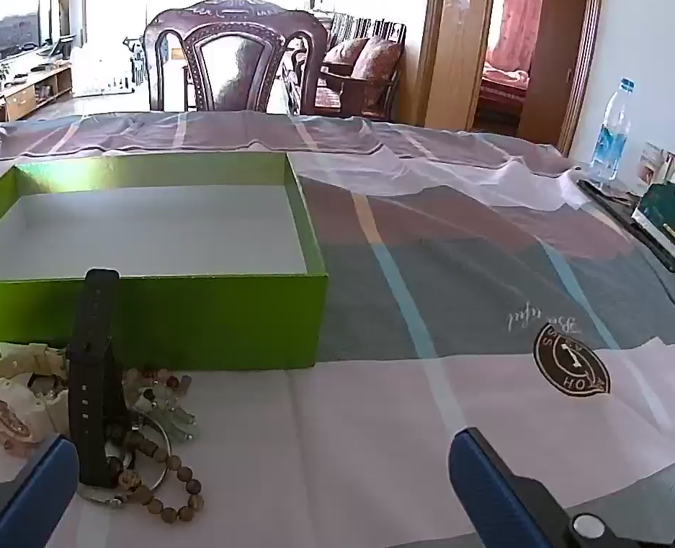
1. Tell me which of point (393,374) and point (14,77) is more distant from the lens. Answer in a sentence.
Ranking point (393,374) and point (14,77) by depth, the farther comes out as point (14,77).
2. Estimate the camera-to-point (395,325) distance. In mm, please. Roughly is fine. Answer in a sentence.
Point (395,325) sits 336 millimeters from the camera.
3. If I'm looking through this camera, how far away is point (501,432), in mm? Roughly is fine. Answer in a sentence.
Along the camera's viewing axis, point (501,432) is 262 millimeters out.
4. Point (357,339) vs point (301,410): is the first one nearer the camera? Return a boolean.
false
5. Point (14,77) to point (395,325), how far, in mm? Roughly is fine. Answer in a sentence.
The Euclidean distance from point (14,77) to point (395,325) measures 4623 millimeters.
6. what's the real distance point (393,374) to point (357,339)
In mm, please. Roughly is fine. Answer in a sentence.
The real-world distance between point (393,374) and point (357,339) is approximately 39 millimeters.
